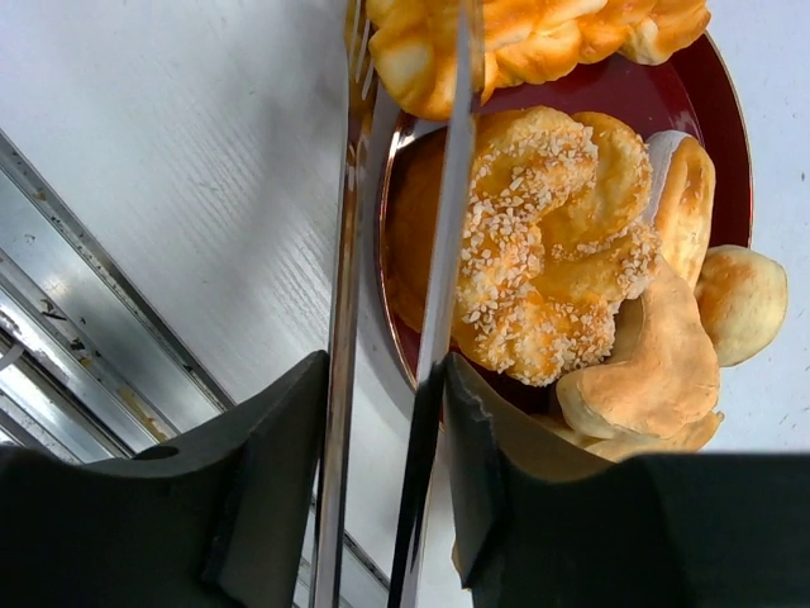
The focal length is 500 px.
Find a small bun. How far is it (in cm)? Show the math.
Location: (741, 291)
Edge pixels: (732, 246), (756, 352)
Size in pixels = sqrt((756 - 732)**2 + (352 - 246)**2) = 109 px
True size ~ 6.8 cm
Distance from the camera = focal length * true size / size in pixels = 500 * 6.8 / 109 = 31.2 cm
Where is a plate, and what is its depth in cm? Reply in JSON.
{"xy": [685, 94], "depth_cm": 34.1}
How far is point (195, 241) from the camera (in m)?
0.212
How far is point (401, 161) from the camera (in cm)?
23.0
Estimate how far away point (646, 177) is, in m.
0.208
